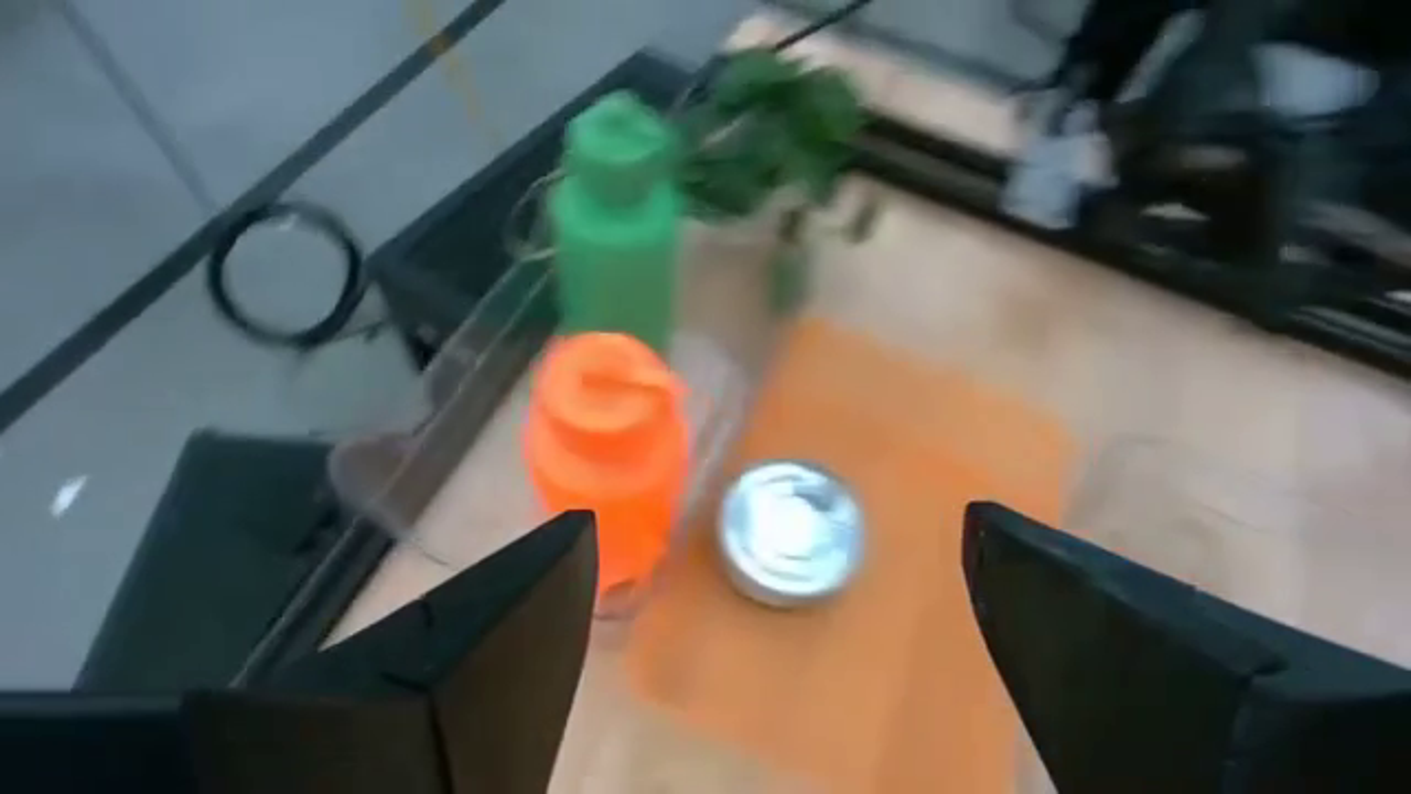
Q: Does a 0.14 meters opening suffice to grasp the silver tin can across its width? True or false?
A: True.
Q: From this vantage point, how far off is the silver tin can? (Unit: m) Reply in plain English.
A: The camera's distance to the silver tin can comes out to 0.422 meters.
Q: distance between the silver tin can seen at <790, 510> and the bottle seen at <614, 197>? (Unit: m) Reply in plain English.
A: The actual distance between the silver tin can seen at <790, 510> and the bottle seen at <614, 197> is close to 0.203 meters.
